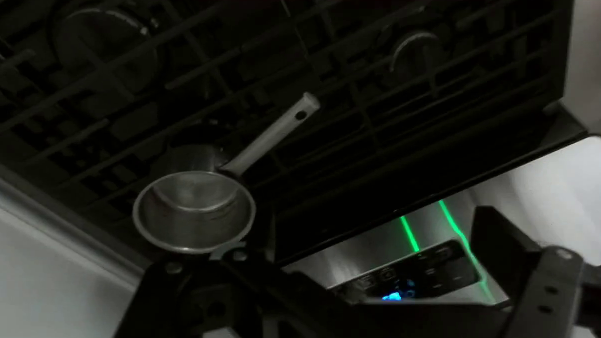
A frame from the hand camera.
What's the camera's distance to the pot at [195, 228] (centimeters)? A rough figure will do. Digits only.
56
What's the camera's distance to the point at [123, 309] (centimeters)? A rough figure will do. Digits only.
67
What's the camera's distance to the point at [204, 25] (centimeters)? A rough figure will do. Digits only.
42
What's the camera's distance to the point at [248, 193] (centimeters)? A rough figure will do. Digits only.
47
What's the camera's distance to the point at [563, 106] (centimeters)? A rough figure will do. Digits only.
60
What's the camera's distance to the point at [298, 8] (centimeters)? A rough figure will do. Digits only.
43
